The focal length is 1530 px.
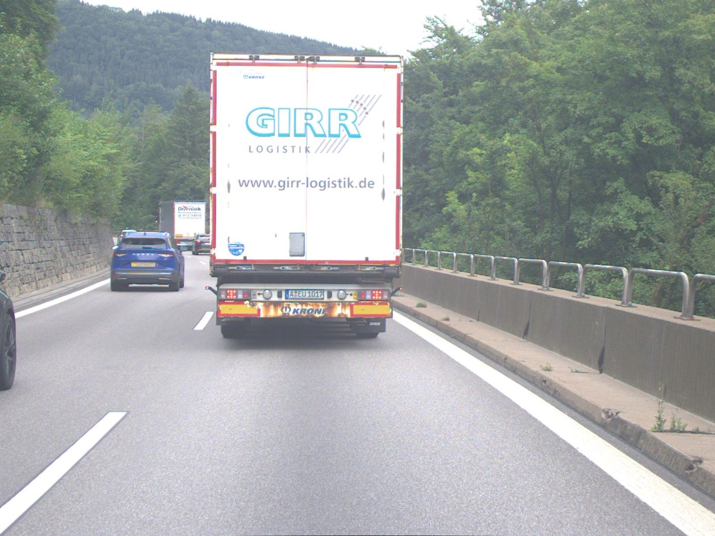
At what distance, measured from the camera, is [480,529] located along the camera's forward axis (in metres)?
8.20

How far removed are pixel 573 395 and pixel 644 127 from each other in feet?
82.2

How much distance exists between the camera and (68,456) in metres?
10.7

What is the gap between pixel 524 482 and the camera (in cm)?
979

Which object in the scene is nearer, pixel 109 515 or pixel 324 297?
pixel 109 515

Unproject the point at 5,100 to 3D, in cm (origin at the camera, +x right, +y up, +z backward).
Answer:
(-831, 394, -3616)

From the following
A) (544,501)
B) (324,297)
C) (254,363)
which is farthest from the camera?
(324,297)

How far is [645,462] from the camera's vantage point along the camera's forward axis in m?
10.7

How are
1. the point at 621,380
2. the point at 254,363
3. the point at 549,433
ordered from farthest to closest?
the point at 254,363 > the point at 621,380 > the point at 549,433

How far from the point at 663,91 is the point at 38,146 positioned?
53.0ft

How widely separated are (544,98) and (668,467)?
3216cm

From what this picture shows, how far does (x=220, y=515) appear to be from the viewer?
858cm

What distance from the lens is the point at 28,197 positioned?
40.2 metres

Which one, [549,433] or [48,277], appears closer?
[549,433]

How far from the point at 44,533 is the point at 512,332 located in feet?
51.6

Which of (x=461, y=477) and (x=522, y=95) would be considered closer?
(x=461, y=477)

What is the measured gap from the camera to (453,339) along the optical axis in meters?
23.6

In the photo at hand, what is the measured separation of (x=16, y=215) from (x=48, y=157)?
17.7 feet

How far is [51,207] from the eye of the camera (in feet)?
143

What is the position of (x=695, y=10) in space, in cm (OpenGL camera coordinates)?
(839, 634, -3798)

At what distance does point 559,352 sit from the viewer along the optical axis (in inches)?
758

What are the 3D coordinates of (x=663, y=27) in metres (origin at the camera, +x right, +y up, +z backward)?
(7.78, 6.07, -38.85)

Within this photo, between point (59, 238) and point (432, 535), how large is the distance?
3717 cm
